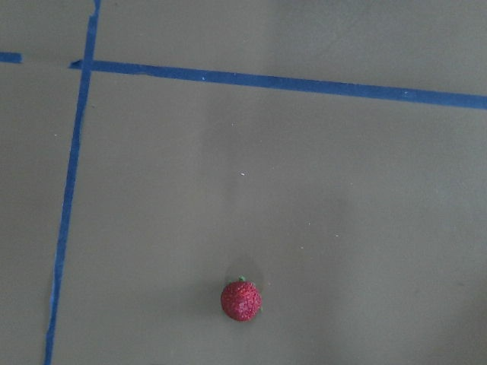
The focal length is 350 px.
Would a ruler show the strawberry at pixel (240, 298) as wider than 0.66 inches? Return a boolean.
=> True
